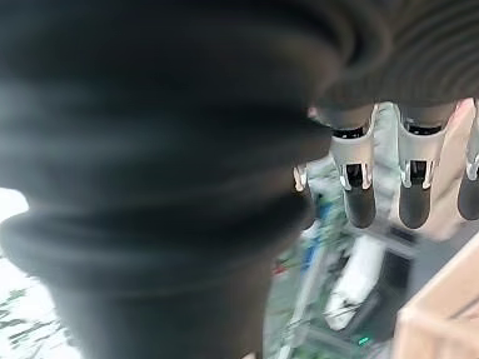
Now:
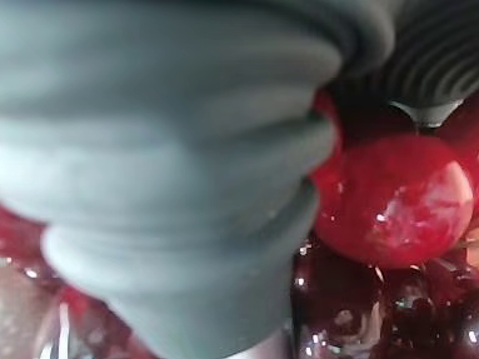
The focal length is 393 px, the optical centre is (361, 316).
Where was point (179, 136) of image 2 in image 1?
out of view
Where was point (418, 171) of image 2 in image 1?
out of view
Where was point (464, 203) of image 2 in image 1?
out of view
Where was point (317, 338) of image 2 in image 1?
out of view
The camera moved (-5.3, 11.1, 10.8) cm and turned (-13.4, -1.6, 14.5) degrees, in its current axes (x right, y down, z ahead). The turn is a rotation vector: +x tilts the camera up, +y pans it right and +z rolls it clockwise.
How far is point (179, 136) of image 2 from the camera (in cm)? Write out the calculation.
Match in image 1: out of view, so can't triangulate
Depth by eye ≈ 3.9 cm
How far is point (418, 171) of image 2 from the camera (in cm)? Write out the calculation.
Match in image 1: out of view, so can't triangulate
Depth by eye ≈ 6.5 cm
